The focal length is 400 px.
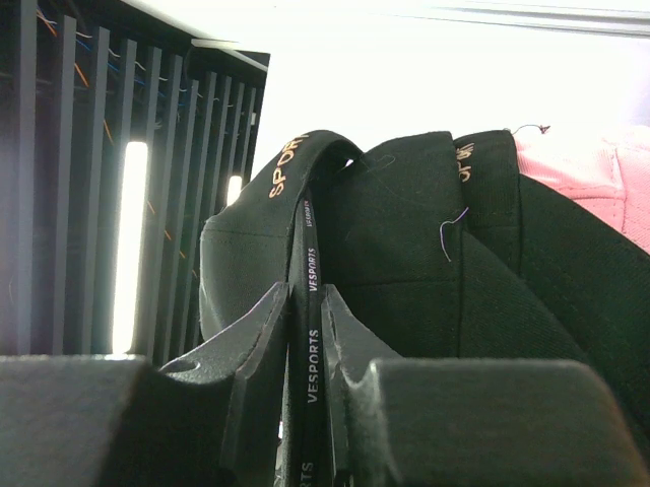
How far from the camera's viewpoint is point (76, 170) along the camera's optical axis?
69.63 inches

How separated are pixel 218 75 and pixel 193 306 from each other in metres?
1.554

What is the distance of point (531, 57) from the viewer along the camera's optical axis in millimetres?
720

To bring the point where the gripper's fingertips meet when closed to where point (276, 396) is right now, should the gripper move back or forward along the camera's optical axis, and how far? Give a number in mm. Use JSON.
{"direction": "back", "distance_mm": 41}

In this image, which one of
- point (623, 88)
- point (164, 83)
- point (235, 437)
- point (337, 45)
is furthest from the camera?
point (164, 83)

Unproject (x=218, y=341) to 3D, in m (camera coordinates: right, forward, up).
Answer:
(-0.023, 0.090, -0.023)

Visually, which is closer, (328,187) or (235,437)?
(235,437)

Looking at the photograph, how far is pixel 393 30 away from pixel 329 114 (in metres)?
0.209

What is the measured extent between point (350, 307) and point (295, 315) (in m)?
0.040

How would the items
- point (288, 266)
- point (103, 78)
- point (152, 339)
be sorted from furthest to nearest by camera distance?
point (152, 339) > point (103, 78) > point (288, 266)

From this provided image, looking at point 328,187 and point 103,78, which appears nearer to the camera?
point 328,187

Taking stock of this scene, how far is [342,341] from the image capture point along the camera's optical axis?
90 millimetres

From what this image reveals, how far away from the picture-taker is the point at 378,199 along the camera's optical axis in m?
0.174

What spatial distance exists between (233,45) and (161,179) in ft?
2.708

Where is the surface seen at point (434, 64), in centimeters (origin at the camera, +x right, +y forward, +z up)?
(22.3, 78.0, 35.1)

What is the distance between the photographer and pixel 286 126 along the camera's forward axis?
909mm

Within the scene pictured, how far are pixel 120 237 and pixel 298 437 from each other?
84.94 inches

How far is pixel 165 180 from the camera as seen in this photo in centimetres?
220.8

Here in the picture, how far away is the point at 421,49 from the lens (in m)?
0.784

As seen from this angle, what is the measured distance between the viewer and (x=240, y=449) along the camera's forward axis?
6.5 centimetres

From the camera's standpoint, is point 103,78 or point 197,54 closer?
point 103,78

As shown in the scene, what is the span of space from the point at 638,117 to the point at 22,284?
208.9 cm

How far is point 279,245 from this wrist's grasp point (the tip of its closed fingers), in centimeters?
2.2

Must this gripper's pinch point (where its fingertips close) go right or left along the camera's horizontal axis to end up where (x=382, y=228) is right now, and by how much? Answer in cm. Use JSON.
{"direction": "right", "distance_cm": 3.1}

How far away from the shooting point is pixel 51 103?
1582 mm

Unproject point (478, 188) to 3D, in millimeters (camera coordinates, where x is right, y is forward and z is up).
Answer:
(63, 159, 21)

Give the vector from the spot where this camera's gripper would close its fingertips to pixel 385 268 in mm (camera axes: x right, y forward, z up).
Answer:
(31, 7, 9)
